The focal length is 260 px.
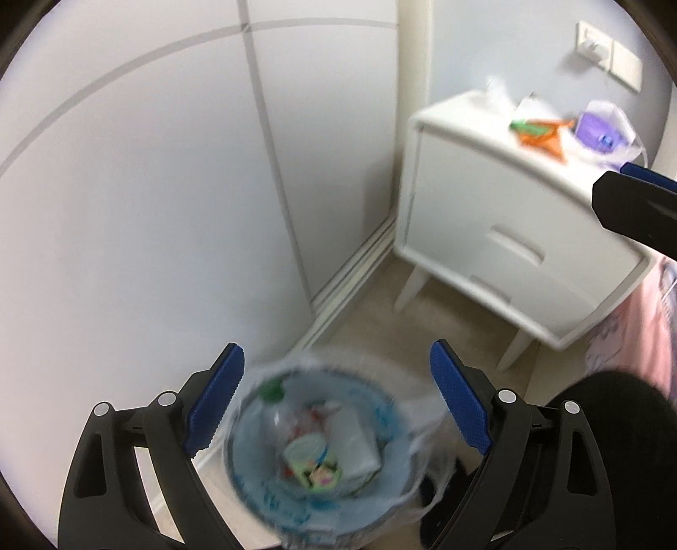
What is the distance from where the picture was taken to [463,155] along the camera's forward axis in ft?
0.874

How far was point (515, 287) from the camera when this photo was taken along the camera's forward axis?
1.122ft

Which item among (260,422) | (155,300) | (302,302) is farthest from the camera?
(302,302)

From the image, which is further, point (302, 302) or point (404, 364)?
point (404, 364)

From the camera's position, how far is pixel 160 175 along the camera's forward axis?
0.538 feet

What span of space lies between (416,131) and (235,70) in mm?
226

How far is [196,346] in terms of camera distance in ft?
0.961

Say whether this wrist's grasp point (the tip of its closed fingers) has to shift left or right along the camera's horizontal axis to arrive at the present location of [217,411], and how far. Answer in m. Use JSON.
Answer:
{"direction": "left", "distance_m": 0.041}

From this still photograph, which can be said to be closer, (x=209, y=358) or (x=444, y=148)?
(x=444, y=148)

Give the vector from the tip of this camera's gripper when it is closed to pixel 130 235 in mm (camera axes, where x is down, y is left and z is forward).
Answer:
(-67, 169, 34)

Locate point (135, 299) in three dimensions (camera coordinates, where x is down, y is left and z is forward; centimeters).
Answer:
(2.3, 18.8, 19.0)

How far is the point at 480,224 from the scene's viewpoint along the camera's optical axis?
32.2 cm

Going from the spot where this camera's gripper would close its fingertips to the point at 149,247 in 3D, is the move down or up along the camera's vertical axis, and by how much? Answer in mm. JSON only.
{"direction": "up", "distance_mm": 59}

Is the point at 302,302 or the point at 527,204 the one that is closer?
the point at 527,204

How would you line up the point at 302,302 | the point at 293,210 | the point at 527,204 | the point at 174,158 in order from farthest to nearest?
the point at 302,302 → the point at 293,210 → the point at 527,204 → the point at 174,158

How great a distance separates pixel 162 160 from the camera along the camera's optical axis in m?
0.159

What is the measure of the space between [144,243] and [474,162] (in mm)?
358

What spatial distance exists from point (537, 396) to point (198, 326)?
28.80 inches

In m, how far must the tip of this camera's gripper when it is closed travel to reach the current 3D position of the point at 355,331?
0.548

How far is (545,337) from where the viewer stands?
1.116ft

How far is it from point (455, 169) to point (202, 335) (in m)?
0.384

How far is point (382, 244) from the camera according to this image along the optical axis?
0.725 meters

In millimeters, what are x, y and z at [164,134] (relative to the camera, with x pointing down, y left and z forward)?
(-109, 133, 148)

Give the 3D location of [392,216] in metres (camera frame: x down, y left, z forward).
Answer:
(-0.175, -0.164, 0.755)

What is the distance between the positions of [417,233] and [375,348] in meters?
0.334

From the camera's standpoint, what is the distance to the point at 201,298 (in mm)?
269

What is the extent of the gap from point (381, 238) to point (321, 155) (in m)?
0.402
